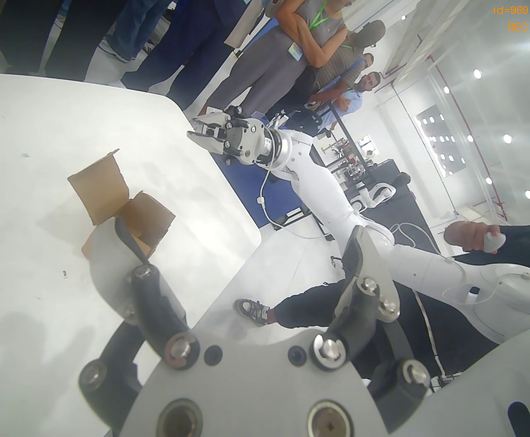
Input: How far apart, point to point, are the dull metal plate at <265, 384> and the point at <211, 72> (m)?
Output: 1.81 m
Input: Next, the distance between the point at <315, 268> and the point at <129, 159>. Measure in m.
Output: 2.52 m
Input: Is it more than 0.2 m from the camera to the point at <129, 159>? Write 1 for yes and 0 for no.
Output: 1
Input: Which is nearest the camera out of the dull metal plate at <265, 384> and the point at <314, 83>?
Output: the dull metal plate at <265, 384>
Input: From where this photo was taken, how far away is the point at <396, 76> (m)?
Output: 5.32 m
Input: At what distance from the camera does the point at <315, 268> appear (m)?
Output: 2.59 m
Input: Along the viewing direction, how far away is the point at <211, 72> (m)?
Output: 1.43 m
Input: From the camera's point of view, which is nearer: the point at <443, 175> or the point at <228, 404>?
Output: the point at <228, 404>
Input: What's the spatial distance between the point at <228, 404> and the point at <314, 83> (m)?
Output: 1.76 m
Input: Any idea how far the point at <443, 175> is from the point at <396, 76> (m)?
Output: 3.09 m
